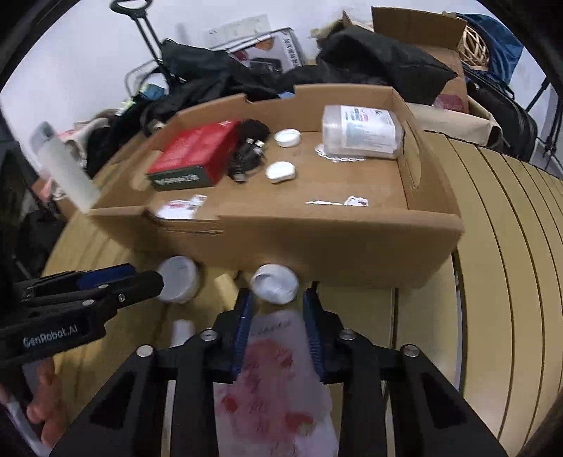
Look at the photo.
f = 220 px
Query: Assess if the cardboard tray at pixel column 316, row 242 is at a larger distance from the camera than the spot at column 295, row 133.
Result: no
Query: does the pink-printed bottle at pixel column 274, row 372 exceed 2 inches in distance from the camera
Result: yes
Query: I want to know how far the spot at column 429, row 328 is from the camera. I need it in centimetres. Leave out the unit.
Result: 11.0
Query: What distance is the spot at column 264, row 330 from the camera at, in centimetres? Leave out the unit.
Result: 11.5
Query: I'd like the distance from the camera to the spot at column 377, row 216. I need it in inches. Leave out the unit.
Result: 3.3
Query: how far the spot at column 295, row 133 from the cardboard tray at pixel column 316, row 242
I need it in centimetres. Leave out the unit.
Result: 18.5
